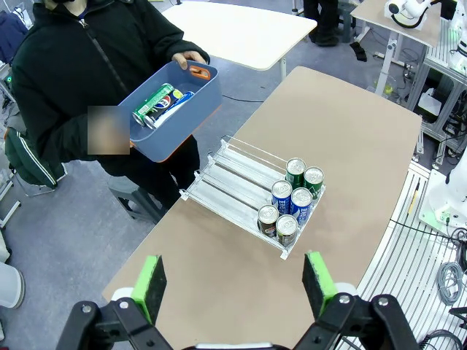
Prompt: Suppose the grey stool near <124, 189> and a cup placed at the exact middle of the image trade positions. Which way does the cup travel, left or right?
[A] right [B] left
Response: [B]

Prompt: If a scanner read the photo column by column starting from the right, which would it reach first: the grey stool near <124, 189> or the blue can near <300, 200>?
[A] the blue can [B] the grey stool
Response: [A]

